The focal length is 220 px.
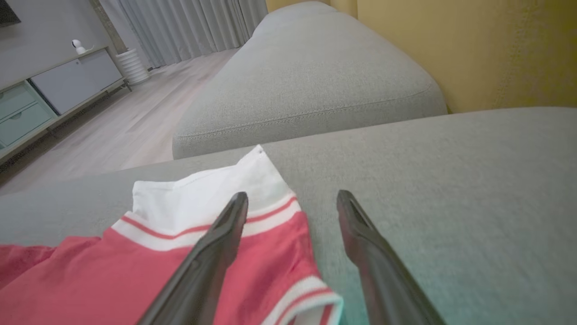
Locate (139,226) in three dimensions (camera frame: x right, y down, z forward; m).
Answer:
(-0.114, 0.035, 0.169)

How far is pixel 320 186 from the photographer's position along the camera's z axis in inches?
7.25

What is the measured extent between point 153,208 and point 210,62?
308.1 centimetres

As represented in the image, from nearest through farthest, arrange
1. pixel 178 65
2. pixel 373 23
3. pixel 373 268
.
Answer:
pixel 373 268
pixel 373 23
pixel 178 65

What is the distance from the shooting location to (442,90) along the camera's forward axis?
433 mm

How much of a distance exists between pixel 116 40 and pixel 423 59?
3.367 m

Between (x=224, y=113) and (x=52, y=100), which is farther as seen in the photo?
(x=52, y=100)

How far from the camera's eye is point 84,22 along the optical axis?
89.89 inches

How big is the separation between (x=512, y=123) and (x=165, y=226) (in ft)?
1.095

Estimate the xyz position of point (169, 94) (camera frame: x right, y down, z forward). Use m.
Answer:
(-1.096, -0.791, 2.019)

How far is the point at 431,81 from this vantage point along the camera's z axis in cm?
39.6

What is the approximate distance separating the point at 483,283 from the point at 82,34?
354.4 centimetres

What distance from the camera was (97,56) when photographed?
2.103 m

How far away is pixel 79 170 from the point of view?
48.29 inches

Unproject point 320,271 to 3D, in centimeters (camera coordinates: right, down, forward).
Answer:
(1.8, 5.2, 12.8)

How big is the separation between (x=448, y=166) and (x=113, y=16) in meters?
3.865

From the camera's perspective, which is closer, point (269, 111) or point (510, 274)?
point (510, 274)

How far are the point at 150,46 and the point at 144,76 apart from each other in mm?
752

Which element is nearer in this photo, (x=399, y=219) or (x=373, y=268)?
(x=373, y=268)

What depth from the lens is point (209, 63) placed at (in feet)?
8.718

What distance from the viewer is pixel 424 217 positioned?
14.3cm

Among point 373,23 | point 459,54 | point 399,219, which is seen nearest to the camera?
point 399,219

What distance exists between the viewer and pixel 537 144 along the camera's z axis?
178 millimetres
